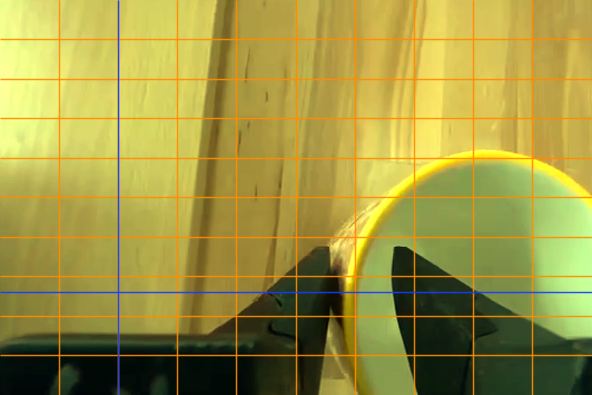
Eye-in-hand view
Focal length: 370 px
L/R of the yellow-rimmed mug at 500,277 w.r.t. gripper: Right
